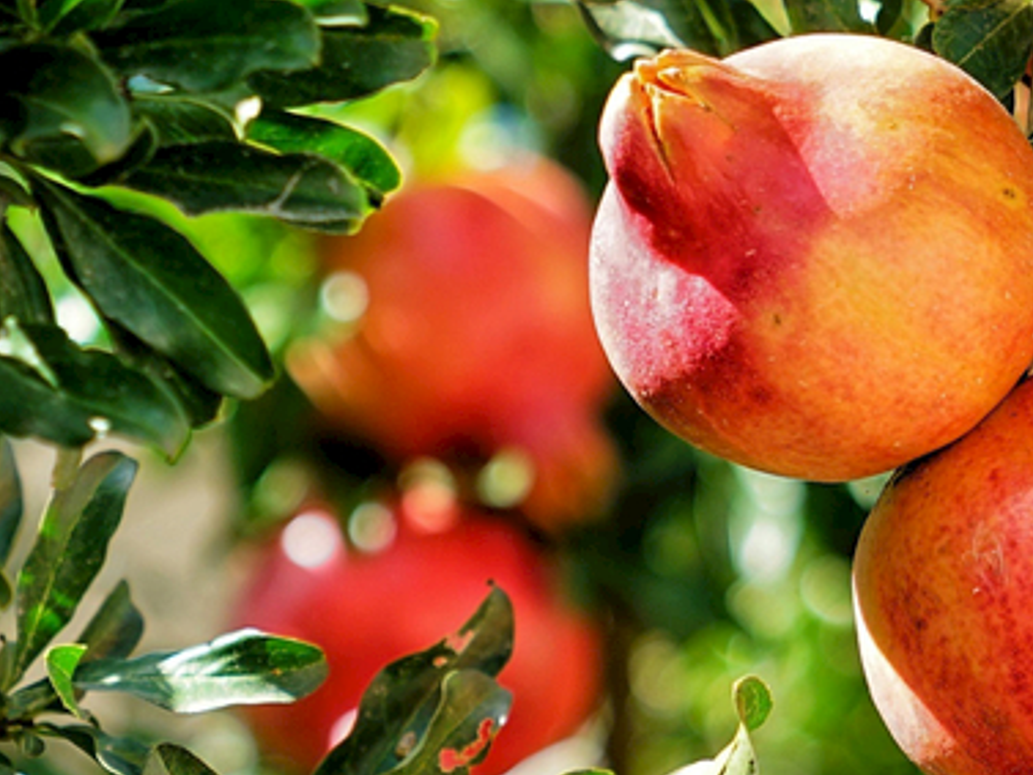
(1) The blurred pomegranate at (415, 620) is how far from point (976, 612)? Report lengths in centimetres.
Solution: Roughly 30.9 centimetres.
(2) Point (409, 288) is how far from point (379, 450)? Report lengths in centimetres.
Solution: Roughly 5.5 centimetres.
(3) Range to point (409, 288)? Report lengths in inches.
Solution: About 29.6 inches.
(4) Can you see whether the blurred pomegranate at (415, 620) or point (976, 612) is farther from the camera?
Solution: My answer is the blurred pomegranate at (415, 620).
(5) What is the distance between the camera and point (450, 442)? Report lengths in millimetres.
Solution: That's 777 millimetres.
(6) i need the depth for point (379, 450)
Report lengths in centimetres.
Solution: 78.7 centimetres, roughly.
